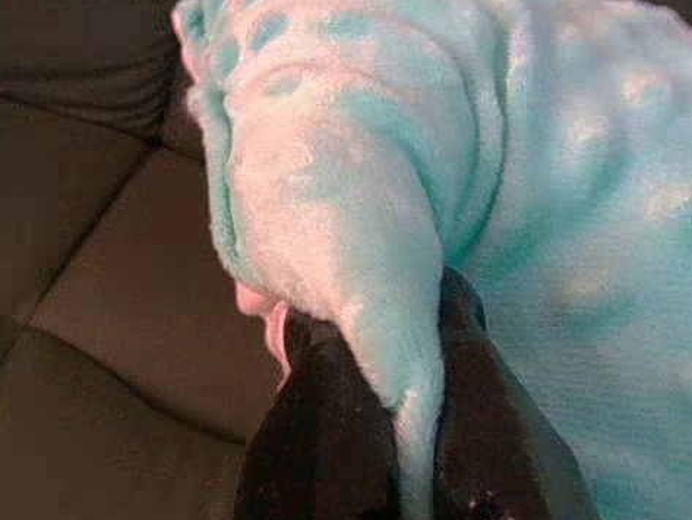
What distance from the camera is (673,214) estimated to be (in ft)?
0.351

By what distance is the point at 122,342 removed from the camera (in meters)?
0.467

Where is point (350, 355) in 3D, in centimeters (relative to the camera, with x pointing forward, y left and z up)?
(6.7, 0.0, -1.1)

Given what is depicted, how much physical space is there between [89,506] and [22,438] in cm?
6.5

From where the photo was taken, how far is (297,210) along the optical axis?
7.7 centimetres

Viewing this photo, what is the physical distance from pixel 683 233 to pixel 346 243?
70 millimetres

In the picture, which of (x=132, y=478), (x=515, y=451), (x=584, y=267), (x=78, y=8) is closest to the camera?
(x=515, y=451)

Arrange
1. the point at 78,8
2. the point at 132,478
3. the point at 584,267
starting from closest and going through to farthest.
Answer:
1. the point at 584,267
2. the point at 132,478
3. the point at 78,8

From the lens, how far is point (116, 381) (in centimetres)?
44.5

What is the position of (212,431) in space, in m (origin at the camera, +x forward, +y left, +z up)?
(0.443, 0.100, -0.129)

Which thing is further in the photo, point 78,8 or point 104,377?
point 78,8

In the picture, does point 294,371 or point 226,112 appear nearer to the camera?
point 294,371

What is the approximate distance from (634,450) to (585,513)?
0.131 ft

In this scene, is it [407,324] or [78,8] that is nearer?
[407,324]

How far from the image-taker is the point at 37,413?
400 mm

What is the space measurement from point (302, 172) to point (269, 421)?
0.033 m

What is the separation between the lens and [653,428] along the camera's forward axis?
3.73 inches

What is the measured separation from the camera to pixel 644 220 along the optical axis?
0.353 ft

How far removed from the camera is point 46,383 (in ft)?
1.373

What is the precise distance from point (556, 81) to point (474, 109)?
0.023 meters

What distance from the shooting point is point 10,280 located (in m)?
0.461

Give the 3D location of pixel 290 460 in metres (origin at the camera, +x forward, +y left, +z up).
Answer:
(0.060, 0.006, -0.020)

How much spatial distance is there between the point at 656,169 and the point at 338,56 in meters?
0.064
